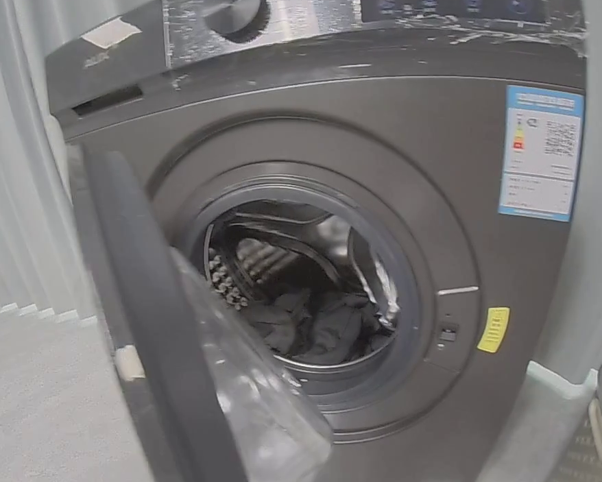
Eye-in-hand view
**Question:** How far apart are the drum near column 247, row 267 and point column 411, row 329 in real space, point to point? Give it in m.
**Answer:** Approximately 0.465 m.

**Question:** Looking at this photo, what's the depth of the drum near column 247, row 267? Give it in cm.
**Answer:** Approximately 78.8 cm.

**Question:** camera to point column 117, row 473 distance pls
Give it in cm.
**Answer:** Approximately 64.3 cm.

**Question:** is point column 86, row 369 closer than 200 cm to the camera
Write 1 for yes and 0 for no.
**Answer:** 1

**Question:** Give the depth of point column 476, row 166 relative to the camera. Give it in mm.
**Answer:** Approximately 318 mm.

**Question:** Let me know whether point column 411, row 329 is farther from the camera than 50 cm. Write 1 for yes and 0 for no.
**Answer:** 0

